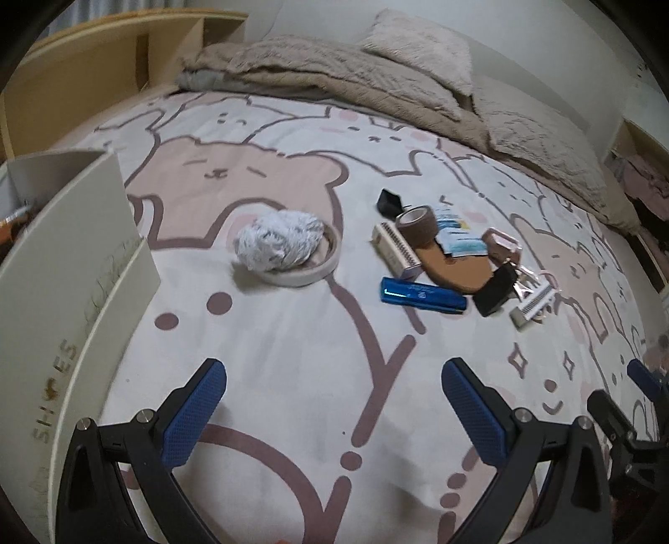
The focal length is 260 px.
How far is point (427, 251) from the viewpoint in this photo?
0.795 feet

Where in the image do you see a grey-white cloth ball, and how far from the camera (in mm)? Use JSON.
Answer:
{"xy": [277, 240], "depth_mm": 176}

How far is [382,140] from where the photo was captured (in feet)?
1.405

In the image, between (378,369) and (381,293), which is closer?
(378,369)

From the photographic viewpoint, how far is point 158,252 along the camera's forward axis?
19.4 cm

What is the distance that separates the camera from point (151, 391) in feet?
0.411

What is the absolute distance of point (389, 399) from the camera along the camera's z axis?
15.5 cm

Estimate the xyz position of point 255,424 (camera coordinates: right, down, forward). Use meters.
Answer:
(-0.045, 0.081, 0.132)

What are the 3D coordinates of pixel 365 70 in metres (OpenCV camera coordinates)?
(0.090, -0.579, 0.502)

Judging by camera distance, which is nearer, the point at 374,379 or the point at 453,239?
the point at 374,379

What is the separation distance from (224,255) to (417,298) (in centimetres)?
16.9

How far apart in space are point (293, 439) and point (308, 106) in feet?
2.063

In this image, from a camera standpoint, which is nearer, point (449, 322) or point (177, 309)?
point (177, 309)

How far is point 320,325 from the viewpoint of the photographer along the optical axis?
18.4 centimetres

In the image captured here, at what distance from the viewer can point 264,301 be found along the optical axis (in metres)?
0.189

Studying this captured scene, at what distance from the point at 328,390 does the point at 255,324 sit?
6.8cm

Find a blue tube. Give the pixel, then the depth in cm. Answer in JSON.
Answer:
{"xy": [422, 295], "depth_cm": 20.6}

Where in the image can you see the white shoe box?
(70, 293)

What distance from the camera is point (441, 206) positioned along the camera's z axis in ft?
1.023

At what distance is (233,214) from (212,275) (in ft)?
0.273
